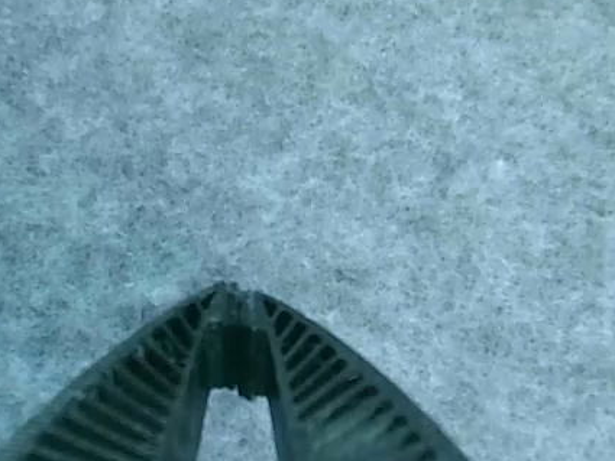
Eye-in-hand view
Distance from camera to the point at (132,208): does it exceed 10 in? (Y/N)
Answer: N
So how far away from us is the point at (455,44) in this picture? No need to be exact.
Answer: That's 6 in.
From where this photo was taken, how far away is the point at (62,282)? No need to be exact.
Answer: That's 6 in.
Compute the depth of the point at (536,217) in camera coordinates. No need to be exact.
Answer: About 6 in from the camera.
Need depth of the point at (240,259) from the camera. No need to be exact.
Answer: Close to 6 in.
Please tell me the depth of the point at (52,282) as seen from the camera. No need to be exact.
Answer: That's 6 in.
